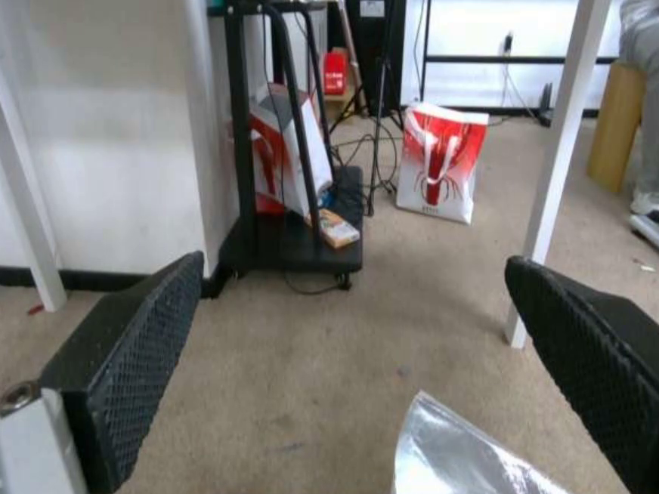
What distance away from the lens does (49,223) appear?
0.988 meters

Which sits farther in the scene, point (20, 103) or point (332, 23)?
point (332, 23)

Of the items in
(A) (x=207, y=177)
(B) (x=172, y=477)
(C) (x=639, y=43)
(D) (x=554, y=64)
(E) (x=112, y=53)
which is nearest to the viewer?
(B) (x=172, y=477)

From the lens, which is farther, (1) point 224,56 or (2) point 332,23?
(2) point 332,23

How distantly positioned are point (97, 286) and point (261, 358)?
1.817 feet

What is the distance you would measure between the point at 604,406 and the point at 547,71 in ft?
10.546

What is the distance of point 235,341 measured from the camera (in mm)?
917

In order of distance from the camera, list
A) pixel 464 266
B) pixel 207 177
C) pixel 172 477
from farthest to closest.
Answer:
pixel 464 266
pixel 207 177
pixel 172 477

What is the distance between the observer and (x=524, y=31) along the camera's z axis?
2.668 meters

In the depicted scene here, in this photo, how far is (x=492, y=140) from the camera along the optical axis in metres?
2.308

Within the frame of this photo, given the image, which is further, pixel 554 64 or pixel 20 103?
pixel 554 64

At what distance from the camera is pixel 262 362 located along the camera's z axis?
2.856 feet

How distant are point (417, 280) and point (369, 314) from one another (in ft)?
0.695

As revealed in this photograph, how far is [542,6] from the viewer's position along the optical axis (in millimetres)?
2606

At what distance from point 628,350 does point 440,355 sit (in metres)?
0.870

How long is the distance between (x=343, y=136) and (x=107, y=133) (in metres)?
1.552

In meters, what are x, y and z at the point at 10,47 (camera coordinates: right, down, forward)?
(-0.745, -0.350, 0.839)

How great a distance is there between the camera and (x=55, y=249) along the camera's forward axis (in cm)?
101.5

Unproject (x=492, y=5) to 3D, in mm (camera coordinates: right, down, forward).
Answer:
(1155, -1283, 2622)

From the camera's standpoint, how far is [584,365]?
89 millimetres

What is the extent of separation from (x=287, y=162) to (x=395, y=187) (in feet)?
2.311

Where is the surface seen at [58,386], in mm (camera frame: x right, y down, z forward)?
(-50, 19, 66)

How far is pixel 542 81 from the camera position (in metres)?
2.753
